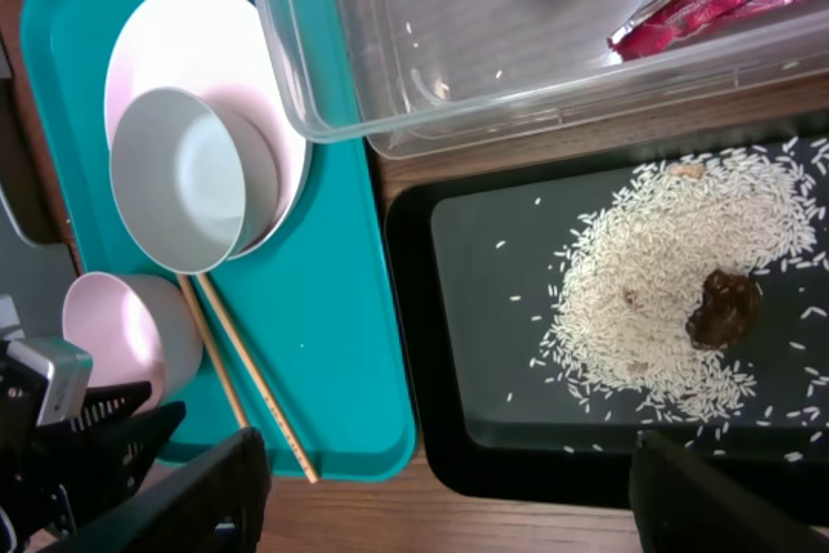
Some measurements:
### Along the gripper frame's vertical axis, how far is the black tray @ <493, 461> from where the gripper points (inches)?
It's 6.9 in down.

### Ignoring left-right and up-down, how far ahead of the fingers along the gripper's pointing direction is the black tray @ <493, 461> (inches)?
Looks like 6.8 in.

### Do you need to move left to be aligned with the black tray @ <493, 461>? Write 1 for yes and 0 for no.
0

